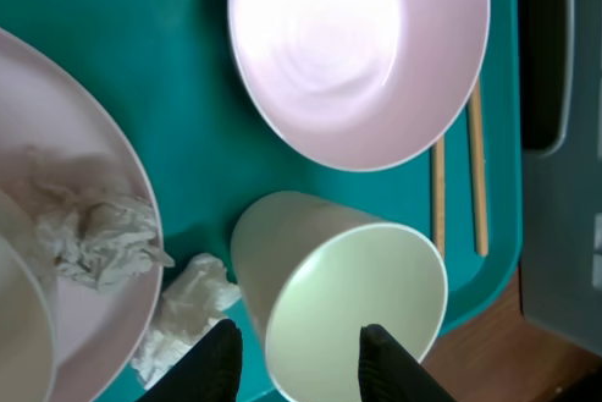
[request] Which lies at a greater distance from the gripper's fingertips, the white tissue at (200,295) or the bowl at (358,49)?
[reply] the bowl
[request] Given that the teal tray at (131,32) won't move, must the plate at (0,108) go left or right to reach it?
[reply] right
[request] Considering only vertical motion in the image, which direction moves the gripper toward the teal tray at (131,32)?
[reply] up
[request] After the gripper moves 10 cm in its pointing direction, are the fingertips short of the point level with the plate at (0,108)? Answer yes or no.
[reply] no
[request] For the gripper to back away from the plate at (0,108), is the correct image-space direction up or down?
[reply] down
